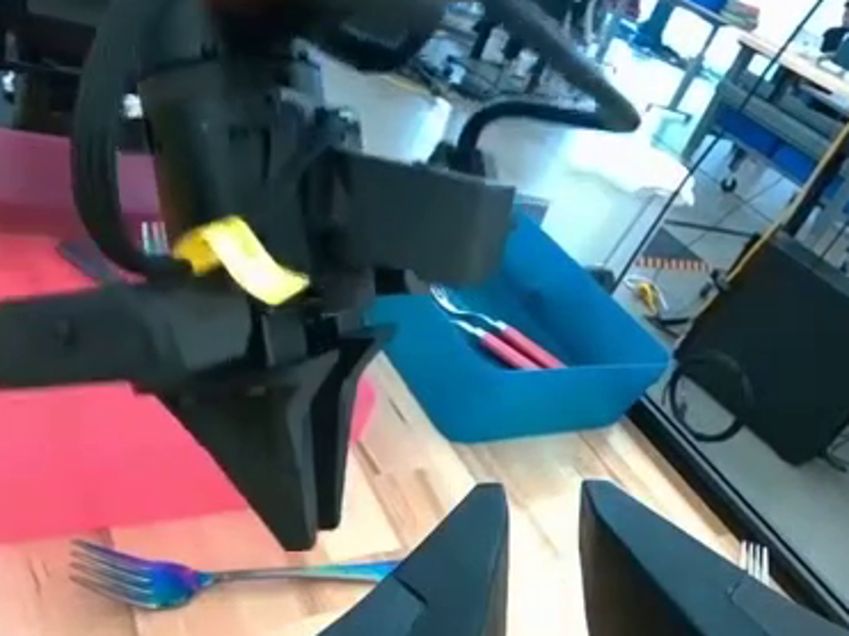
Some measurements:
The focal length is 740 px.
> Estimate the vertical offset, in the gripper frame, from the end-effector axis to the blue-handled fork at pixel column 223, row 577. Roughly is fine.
down: 141mm
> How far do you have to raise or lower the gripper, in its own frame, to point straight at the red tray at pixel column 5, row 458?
down: 66mm
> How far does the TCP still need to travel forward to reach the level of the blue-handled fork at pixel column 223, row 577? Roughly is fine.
about 180mm
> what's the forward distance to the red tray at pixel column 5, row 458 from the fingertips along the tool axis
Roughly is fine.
about 147mm
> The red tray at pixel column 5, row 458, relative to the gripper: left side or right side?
left
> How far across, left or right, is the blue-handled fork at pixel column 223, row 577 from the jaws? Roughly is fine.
left: 124mm
